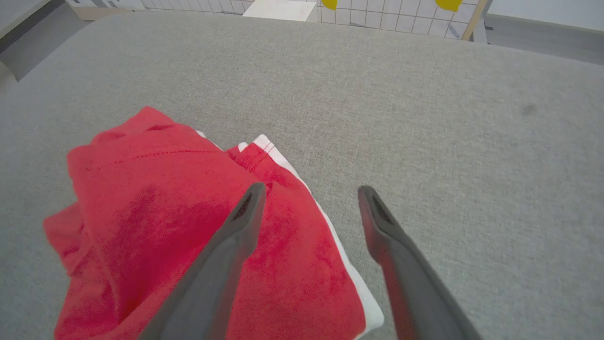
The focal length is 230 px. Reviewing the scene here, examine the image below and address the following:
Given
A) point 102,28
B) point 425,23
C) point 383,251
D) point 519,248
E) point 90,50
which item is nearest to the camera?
point 383,251

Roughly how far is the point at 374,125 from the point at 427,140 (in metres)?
0.045

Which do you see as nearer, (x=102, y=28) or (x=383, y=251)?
(x=383, y=251)

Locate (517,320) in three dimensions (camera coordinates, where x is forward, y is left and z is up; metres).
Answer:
(0.133, -0.131, -0.092)

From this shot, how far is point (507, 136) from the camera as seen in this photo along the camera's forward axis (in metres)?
0.189

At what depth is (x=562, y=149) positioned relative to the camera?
17.8cm

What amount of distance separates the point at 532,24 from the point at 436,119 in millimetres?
778

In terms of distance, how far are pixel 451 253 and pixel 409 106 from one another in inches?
5.03

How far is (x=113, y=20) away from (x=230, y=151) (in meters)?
0.382

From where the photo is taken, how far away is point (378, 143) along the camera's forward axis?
0.197 meters

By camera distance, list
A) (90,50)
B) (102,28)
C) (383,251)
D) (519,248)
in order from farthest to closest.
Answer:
(102,28), (90,50), (519,248), (383,251)

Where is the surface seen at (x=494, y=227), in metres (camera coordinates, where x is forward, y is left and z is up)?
(0.158, -0.134, -0.041)

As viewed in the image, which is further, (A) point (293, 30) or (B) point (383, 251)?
(A) point (293, 30)

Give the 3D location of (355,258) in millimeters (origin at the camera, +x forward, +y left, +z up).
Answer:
(158, -37, -61)

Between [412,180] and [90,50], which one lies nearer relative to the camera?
[412,180]

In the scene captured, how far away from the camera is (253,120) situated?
0.221 metres

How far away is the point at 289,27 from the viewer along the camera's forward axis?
0.976 feet

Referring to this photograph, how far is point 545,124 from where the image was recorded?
19.0 cm

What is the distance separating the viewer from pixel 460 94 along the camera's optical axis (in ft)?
0.699

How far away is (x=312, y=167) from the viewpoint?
7.57 inches

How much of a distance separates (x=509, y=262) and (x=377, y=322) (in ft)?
0.315

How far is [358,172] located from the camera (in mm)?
186

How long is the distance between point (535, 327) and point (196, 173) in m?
0.233
